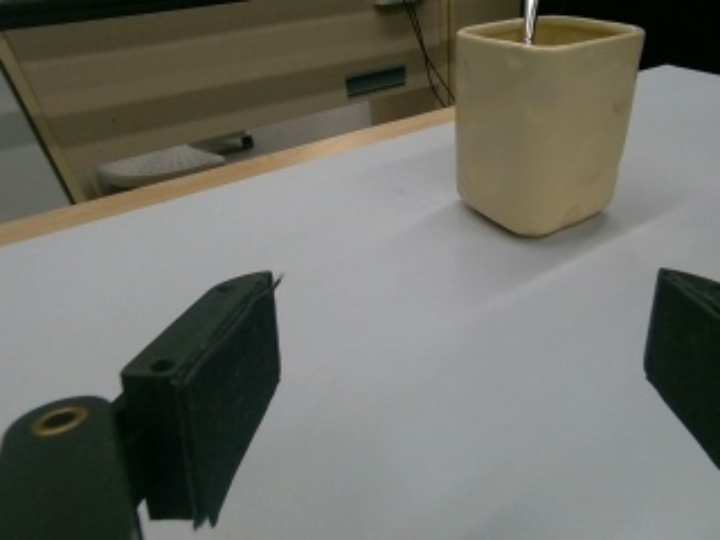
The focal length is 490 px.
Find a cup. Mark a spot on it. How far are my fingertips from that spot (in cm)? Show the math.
Where the fingertips would meet: pixel (451, 302), depth ≈ 11.4 cm
Cup: pixel (547, 91), depth ≈ 24.0 cm
Ahead = object depth − fingertip depth = 24.0 − 11.4 = 12.6 cm
Right of the fingertips ≈ 5.8 cm
Down from the fingertips ≈ -9.6 cm
Straight-line distance = √(ahead² + right² + down²) = √(12.6² + 5.8² + (-9.6)²) = 16.9 cm
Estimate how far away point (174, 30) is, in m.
1.189
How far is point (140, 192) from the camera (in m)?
0.435
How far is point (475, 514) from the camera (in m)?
0.162
